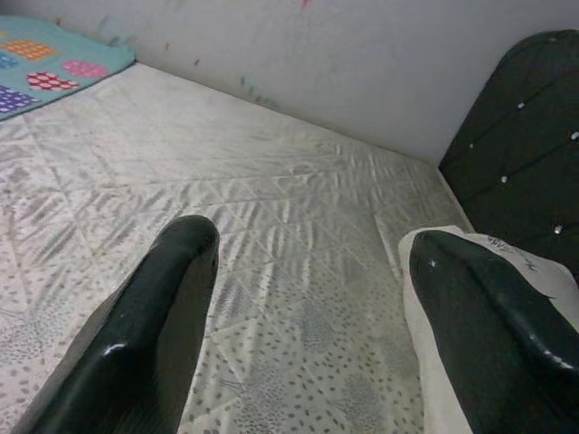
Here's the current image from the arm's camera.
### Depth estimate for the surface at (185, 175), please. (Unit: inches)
31.3 inches.

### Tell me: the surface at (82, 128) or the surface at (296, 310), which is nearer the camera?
The surface at (296, 310).

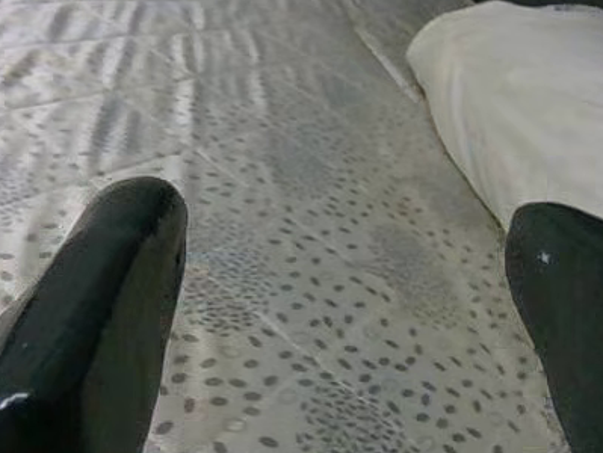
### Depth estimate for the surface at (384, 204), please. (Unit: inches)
19.6 inches.

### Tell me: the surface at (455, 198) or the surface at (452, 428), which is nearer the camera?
The surface at (452, 428).

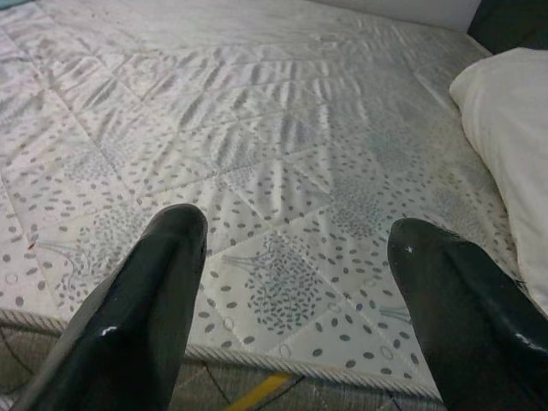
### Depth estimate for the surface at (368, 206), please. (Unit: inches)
15.7 inches.

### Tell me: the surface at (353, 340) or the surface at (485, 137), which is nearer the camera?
The surface at (353, 340).

